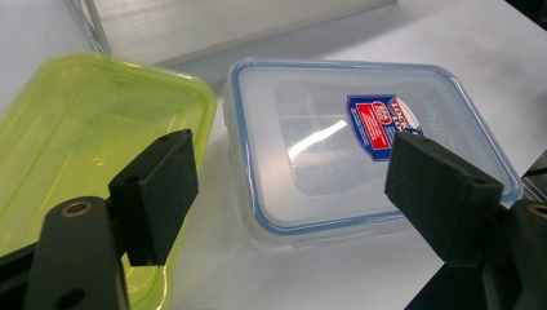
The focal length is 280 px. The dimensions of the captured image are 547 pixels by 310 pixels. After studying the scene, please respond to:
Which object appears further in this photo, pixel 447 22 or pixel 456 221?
pixel 447 22

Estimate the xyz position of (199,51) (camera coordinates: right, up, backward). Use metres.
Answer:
(-0.069, 0.097, -0.260)

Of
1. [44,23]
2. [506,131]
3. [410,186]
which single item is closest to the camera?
[410,186]

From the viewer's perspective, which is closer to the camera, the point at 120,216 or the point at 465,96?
the point at 120,216

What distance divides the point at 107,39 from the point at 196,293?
0.717 feet

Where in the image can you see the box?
(323, 160)

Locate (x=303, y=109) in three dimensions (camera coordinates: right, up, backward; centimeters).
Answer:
(2.0, 3.1, -19.1)

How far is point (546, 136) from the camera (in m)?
0.340

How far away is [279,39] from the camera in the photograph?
1.012 feet

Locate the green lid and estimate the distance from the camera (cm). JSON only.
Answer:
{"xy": [90, 149], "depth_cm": 20.3}

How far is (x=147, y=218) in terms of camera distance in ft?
0.242

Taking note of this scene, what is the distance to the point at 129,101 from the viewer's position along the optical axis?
0.748ft

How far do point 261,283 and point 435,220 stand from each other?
0.447 ft

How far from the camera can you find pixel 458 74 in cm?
35.9

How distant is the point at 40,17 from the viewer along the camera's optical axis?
0.246 metres

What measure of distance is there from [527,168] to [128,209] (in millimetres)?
390

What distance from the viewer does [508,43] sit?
42.7cm

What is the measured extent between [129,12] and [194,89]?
5.59 inches

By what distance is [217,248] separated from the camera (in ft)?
0.625
